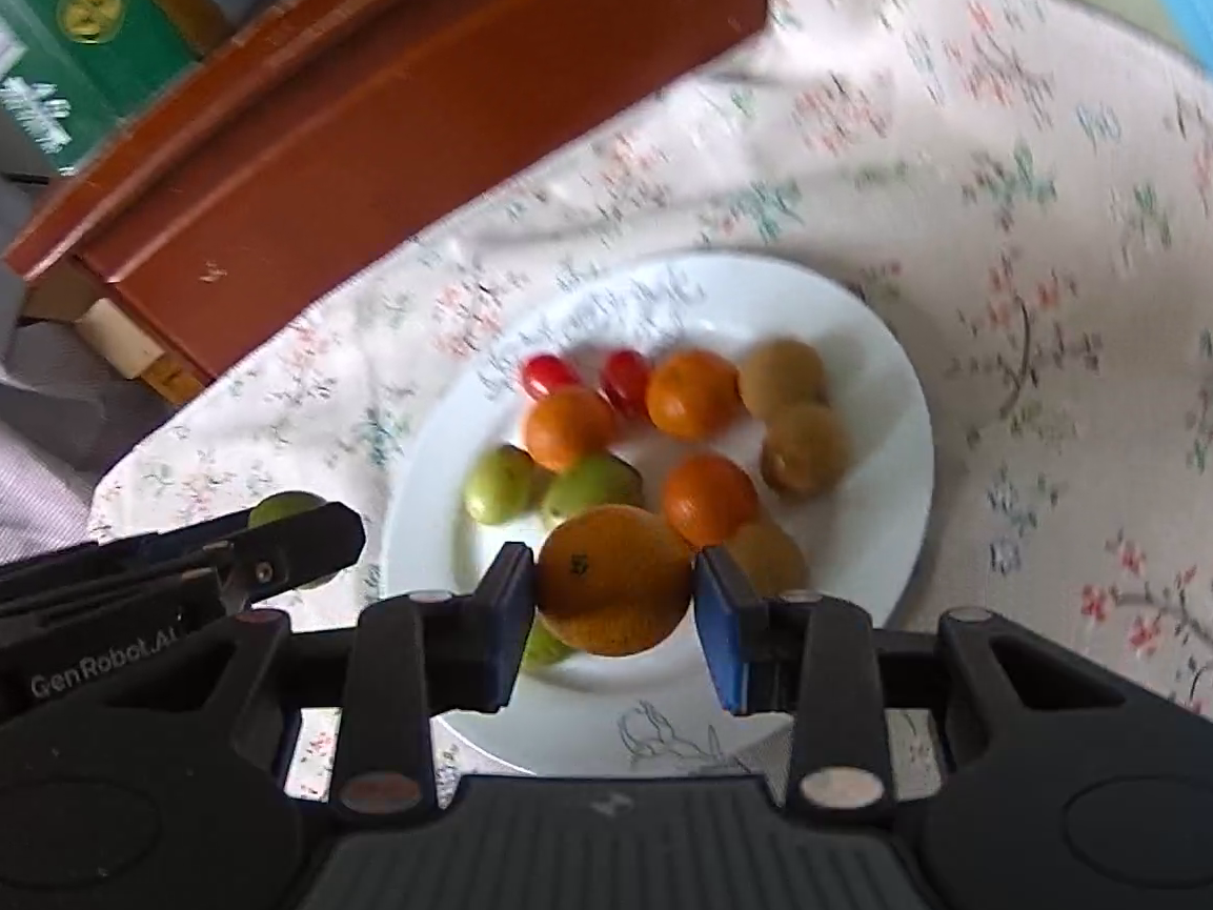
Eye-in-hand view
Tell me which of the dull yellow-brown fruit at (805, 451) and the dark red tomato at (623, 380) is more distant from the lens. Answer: The dark red tomato, by depth.
